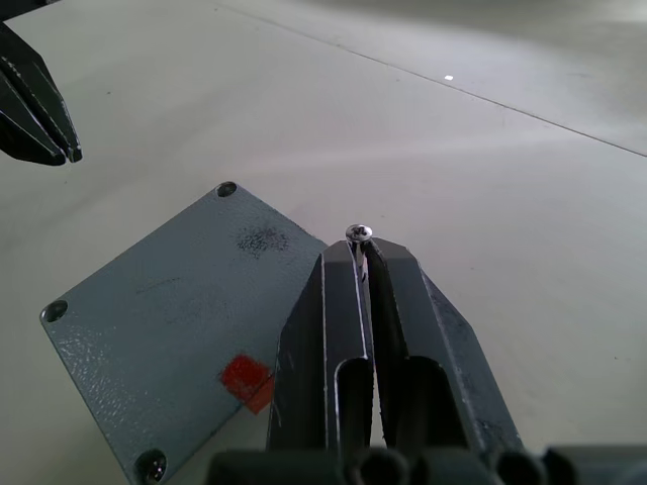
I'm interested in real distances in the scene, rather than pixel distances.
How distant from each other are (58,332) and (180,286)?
1.56 inches

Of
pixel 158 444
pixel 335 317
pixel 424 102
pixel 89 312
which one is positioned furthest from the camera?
pixel 424 102

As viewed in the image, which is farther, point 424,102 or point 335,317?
point 424,102

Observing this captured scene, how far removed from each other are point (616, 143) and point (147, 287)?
24.7cm

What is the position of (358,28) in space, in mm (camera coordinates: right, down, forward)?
(32, -195, 362)

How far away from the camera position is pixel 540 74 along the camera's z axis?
27.5 centimetres

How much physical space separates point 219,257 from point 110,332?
0.038 meters

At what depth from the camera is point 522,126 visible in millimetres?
240

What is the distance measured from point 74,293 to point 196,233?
0.044 m

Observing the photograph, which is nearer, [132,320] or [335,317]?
[335,317]

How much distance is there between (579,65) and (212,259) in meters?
0.293

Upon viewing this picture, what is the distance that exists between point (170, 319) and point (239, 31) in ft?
1.223

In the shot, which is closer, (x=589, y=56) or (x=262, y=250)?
(x=262, y=250)

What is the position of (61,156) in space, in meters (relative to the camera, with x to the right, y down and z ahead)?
(-0.095, -0.030, 0.142)

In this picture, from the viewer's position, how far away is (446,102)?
0.267m

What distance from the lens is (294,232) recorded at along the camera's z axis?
0.129 m

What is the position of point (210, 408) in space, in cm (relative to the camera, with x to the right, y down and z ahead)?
(-2.9, 4.3, 10.0)

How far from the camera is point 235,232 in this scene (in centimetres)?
13.2

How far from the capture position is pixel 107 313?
0.120 metres

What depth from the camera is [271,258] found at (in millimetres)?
122

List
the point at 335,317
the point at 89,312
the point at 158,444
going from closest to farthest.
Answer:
1. the point at 335,317
2. the point at 158,444
3. the point at 89,312

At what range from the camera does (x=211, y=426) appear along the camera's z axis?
97 mm

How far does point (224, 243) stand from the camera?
129mm
